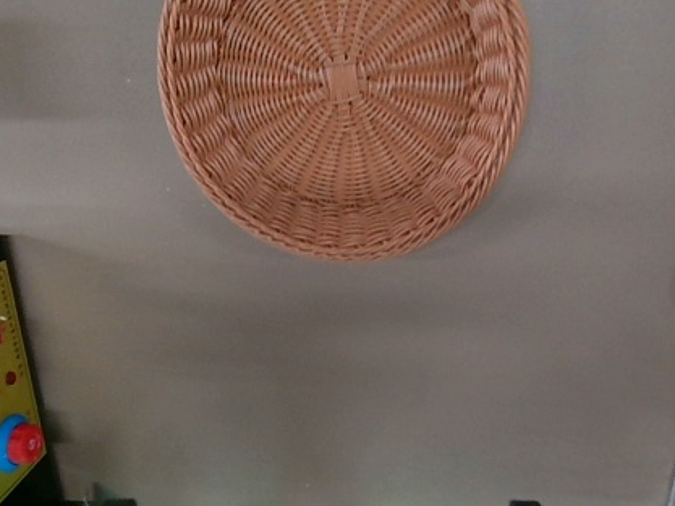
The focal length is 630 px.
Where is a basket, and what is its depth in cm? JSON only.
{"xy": [343, 50], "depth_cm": 52.4}
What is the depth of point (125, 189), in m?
0.594
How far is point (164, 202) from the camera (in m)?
0.596
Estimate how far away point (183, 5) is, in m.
0.486
